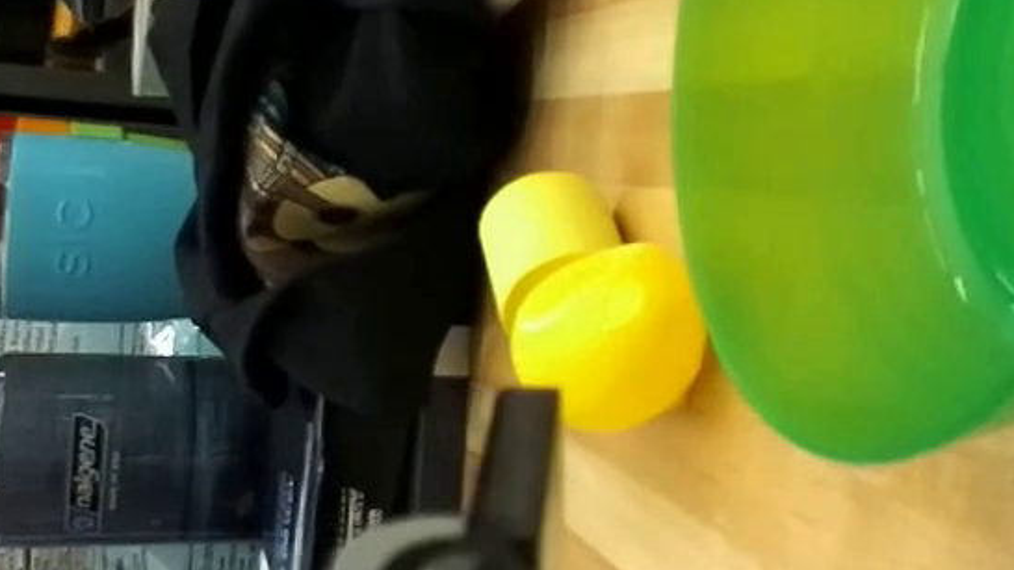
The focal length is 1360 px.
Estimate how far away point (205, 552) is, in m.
0.662
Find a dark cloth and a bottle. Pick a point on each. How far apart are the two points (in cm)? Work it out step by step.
Dark cloth: pixel (350, 30), depth ≈ 44.8 cm
Bottle: pixel (77, 448), depth ≈ 59.8 cm
Offset in the image plane ≈ 21.7 cm
Depth offset = 59.8 - 44.8 = 15.0 cm
Distance = √(offset in the image plane² + depth offset²) = √(21.7² + 15.0²) = 26.4 cm
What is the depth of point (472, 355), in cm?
52.3
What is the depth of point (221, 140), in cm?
47.1
